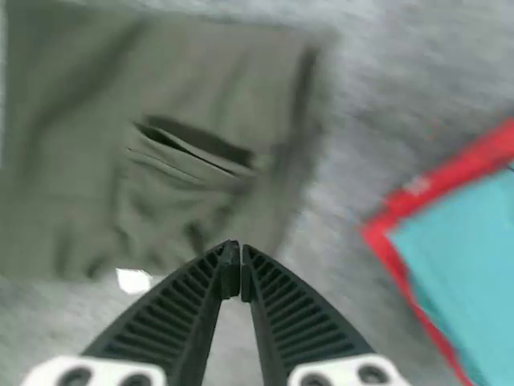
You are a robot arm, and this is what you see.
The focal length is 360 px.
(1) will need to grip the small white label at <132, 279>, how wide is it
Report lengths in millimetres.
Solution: 21 millimetres.
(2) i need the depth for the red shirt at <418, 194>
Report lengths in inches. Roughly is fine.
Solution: 8 inches.
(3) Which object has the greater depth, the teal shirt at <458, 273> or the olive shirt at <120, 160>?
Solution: The olive shirt.
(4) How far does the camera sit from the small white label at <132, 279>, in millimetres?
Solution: 235 millimetres.
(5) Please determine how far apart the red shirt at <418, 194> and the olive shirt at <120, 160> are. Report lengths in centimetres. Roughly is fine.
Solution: 17 centimetres.
